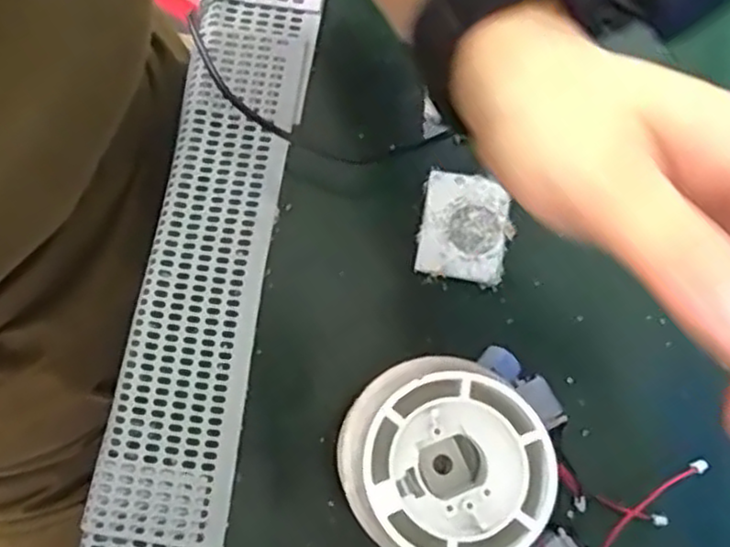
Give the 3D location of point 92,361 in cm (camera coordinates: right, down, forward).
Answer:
(-13.8, 4.4, 35.2)

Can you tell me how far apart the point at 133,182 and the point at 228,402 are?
129 millimetres

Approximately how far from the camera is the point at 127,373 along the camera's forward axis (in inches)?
11.42

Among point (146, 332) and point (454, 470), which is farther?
point (146, 332)

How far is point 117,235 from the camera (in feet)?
1.117

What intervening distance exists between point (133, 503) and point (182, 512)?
0.020 meters

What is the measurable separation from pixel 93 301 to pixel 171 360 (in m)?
0.066

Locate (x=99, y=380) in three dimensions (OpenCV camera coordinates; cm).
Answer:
(-13.9, 5.6, 36.6)

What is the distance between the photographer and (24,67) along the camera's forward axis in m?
0.204

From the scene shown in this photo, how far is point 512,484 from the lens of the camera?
214 millimetres

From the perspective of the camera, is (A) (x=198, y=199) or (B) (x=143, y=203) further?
(B) (x=143, y=203)

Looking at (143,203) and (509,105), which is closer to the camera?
(509,105)

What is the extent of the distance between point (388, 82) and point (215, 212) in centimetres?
11.0

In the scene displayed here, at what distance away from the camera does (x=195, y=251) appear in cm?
30.6

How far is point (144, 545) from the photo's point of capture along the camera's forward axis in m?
0.277

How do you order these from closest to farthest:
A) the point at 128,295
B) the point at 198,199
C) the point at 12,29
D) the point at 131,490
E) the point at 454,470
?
1. the point at 12,29
2. the point at 454,470
3. the point at 131,490
4. the point at 198,199
5. the point at 128,295

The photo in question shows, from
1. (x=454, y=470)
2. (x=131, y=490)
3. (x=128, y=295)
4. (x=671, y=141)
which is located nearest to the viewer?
(x=671, y=141)

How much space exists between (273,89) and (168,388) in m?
0.143

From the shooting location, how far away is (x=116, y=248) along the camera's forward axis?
0.339 meters

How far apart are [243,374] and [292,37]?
15.9 cm

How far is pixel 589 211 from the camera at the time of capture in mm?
192

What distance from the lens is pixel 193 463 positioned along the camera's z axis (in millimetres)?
286

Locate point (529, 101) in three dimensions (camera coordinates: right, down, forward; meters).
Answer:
(0.042, -0.045, 0.190)
